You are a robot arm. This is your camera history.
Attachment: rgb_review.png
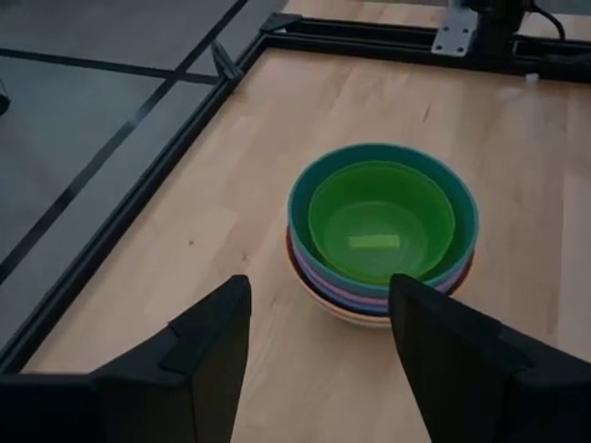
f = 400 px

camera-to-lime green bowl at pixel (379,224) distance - 37.0 centimeters
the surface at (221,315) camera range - 7.8 centimeters
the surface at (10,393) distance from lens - 3.4 centimeters
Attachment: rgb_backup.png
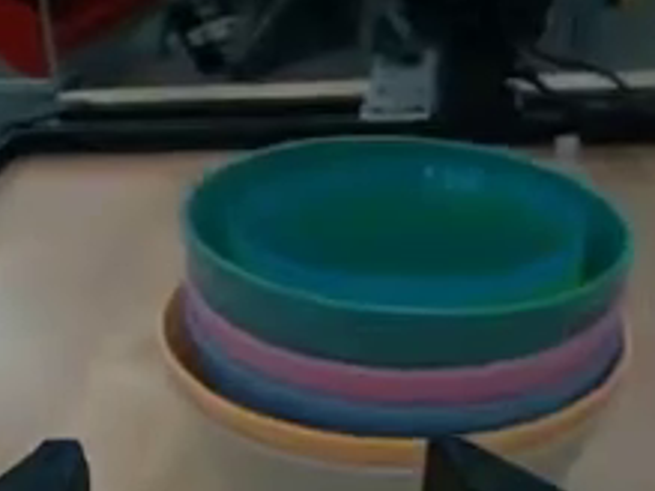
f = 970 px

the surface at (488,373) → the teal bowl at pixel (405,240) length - 11.4 centimeters
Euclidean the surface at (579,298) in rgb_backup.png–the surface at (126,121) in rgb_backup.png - 56.5 centimeters
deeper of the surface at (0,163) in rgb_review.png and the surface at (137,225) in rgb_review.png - the surface at (0,163) in rgb_review.png
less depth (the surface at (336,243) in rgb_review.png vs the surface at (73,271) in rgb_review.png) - the surface at (336,243) in rgb_review.png
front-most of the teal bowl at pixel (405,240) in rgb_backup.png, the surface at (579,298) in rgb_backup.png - the surface at (579,298) in rgb_backup.png
